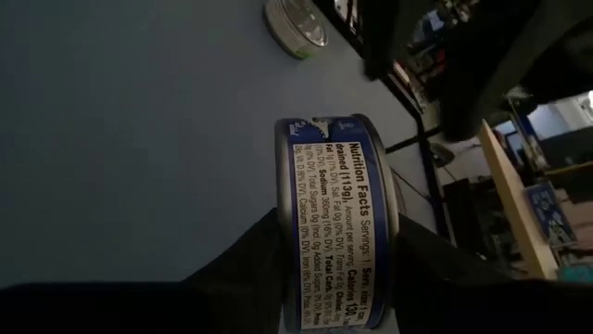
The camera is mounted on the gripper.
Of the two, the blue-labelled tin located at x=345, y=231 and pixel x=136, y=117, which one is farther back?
pixel x=136, y=117
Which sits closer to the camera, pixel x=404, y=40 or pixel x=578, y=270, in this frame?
pixel x=404, y=40
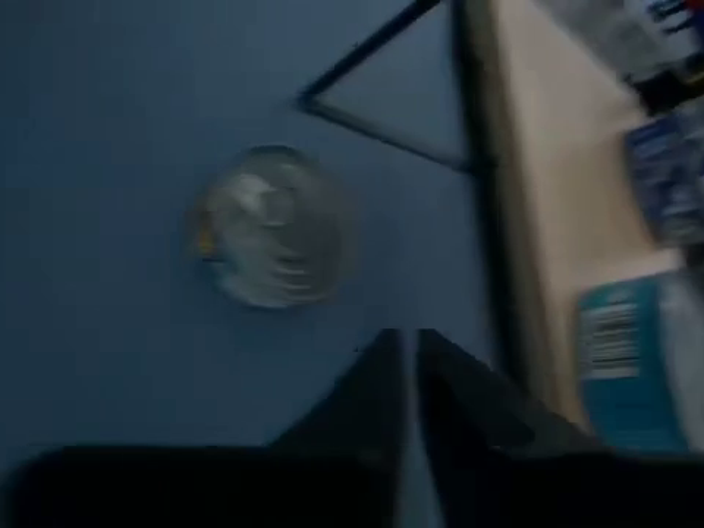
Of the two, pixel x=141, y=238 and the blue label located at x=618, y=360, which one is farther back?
pixel x=141, y=238
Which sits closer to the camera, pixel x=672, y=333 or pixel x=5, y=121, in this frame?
pixel x=672, y=333
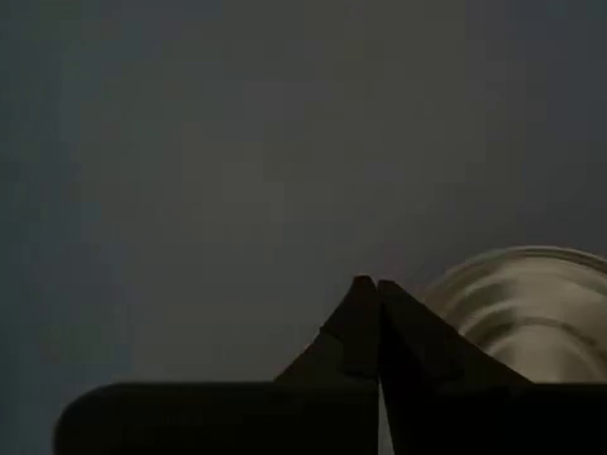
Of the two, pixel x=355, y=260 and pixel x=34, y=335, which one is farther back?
pixel x=34, y=335
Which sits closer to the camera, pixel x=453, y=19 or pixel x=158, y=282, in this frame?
pixel x=453, y=19
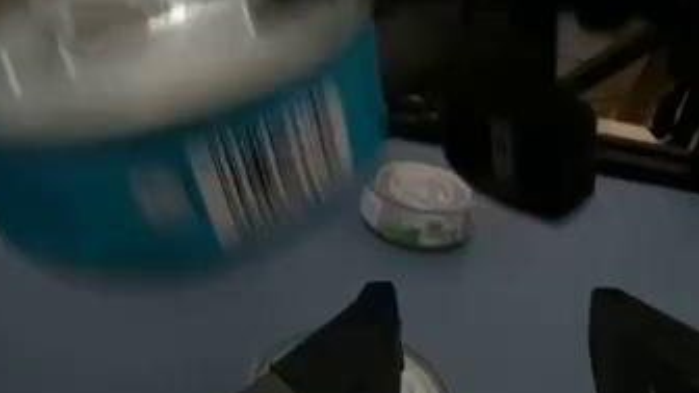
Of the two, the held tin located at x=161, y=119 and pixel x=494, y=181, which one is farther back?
pixel x=494, y=181
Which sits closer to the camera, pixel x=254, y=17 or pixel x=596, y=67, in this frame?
pixel x=254, y=17
